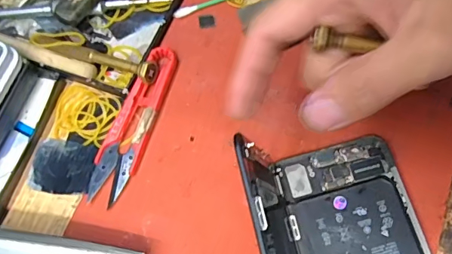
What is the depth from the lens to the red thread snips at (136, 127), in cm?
26.8
